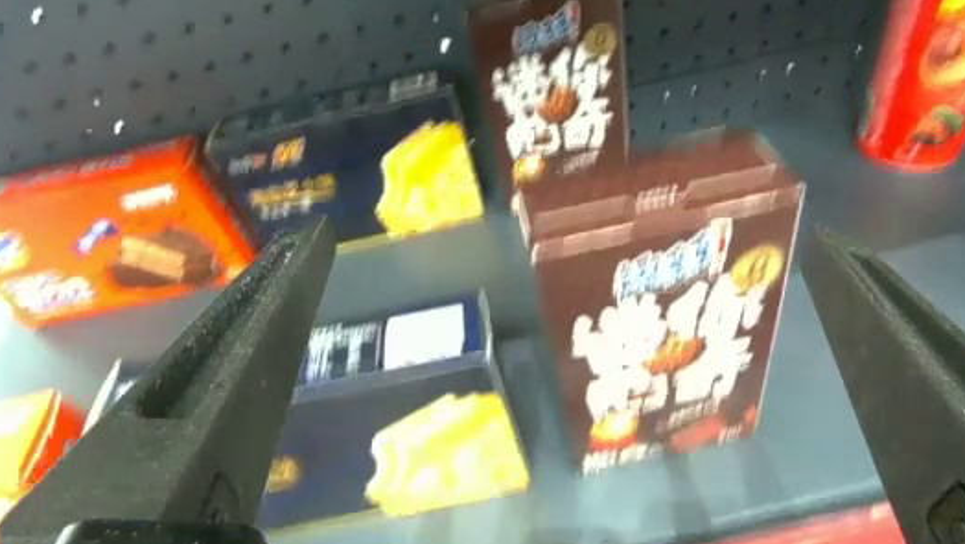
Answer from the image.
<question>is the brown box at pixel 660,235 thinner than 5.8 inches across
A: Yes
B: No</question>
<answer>A: Yes</answer>
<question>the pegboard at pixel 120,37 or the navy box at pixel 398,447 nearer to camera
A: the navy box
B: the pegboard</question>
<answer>A: the navy box</answer>
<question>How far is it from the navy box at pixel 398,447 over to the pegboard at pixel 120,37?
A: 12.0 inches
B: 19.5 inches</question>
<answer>A: 12.0 inches</answer>
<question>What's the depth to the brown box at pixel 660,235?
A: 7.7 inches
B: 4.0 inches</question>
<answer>A: 7.7 inches</answer>
